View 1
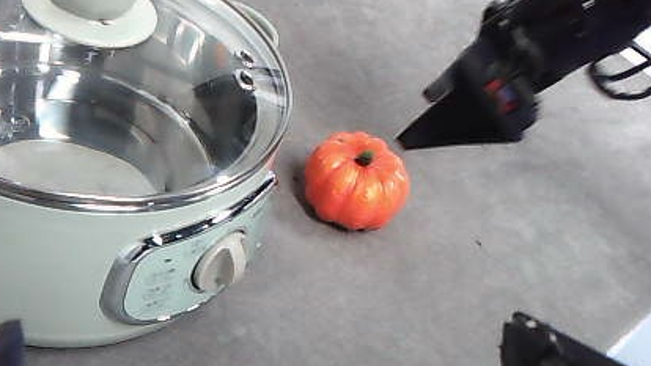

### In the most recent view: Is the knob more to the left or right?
left

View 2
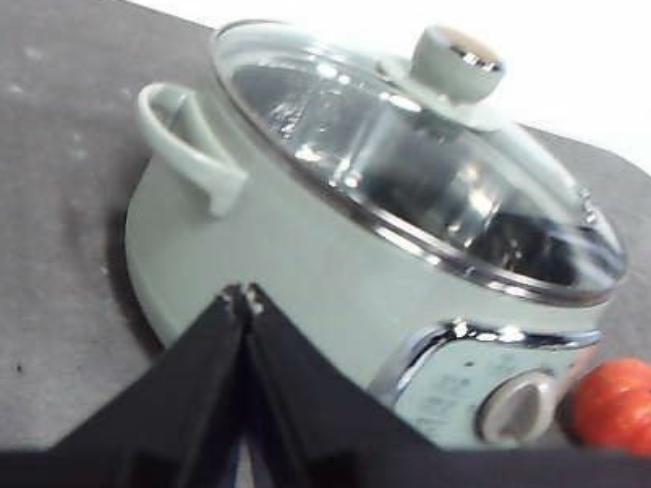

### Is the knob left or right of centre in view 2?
right

